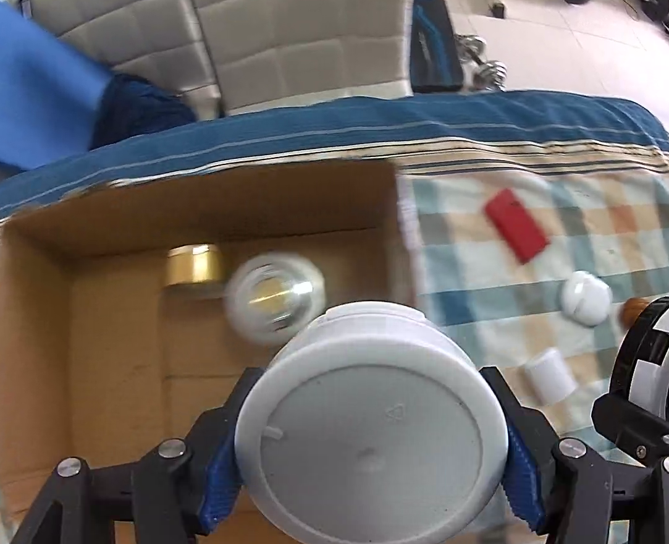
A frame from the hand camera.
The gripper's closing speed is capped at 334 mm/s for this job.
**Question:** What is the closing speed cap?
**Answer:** The closing speed is capped at 334 mm/s.

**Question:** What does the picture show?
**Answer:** A gripper holds a round white container over a table with a checked cloth, beside an open cardboard box with a few small items inside.

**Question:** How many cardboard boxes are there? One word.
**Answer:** One

**Question:** Distance of the surface at [365, 190] from camera < 40cm? Answer yes or no.
**Answer:** yes

**Question:** camera to the white jar at [370, 434] distance pls
**Answer:** approx. 8.4cm

**Question:** what depth is the cardboard box at [120, 347] at
**Answer:** approx. 30.9cm

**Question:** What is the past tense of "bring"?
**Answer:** Brought

**Question:** camera to the surface at [104, 331] distance pls
**Answer:** approx. 31.3cm

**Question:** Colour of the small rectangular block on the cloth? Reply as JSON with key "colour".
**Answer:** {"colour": "red"}

